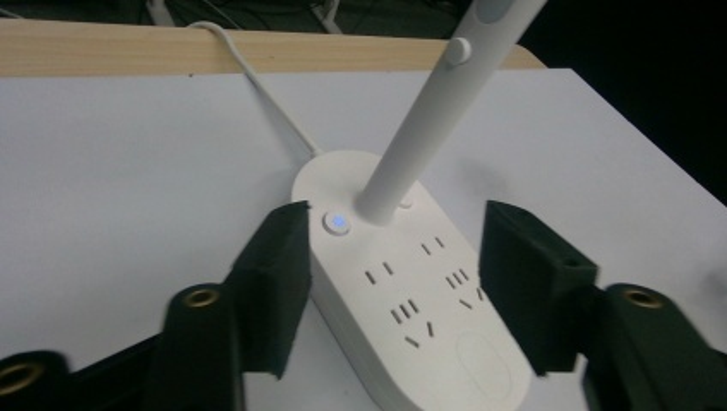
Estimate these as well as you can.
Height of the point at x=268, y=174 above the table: 0.0 cm
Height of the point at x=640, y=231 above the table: 0.0 cm
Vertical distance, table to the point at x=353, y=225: 3.2 cm
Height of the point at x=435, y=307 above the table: 3.2 cm
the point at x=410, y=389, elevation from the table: 3.2 cm
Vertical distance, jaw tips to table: 11.3 cm
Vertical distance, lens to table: 19.7 cm
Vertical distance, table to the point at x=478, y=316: 3.2 cm
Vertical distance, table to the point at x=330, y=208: 3.1 cm
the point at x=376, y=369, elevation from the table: 2.4 cm
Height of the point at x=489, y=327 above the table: 3.2 cm
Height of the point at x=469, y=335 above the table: 3.2 cm
